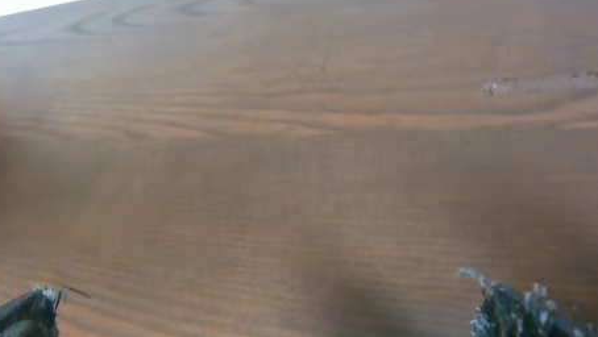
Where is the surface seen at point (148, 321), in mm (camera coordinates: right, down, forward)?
(-91, 92, 247)

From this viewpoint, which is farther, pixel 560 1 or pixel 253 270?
pixel 560 1

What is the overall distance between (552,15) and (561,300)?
0.243 m

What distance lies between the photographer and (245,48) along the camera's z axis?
0.428 m

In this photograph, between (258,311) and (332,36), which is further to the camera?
(332,36)

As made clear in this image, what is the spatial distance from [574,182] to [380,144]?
112mm

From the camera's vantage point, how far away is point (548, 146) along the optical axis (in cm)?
27.2

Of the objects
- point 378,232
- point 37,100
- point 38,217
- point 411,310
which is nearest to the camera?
point 411,310

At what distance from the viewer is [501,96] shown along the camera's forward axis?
1.013ft

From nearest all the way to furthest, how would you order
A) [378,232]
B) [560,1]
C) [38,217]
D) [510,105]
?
[378,232] → [510,105] → [38,217] → [560,1]

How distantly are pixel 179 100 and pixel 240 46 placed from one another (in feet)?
0.289

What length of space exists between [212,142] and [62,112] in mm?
204

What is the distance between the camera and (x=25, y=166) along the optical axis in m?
0.382

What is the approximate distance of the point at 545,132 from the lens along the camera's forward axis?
0.280 metres

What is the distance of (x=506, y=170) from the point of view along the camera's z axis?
0.267 m

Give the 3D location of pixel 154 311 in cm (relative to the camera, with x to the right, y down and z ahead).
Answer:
(-8.8, 8.7, 25.1)

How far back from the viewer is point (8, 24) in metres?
0.658

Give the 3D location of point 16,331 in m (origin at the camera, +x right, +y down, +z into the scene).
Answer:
(-0.058, 0.033, 0.081)

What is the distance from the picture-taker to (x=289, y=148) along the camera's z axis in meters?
0.320

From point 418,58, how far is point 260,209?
181 mm

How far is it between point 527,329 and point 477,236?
175mm

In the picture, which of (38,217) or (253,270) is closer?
(253,270)

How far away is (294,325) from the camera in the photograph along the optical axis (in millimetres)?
228
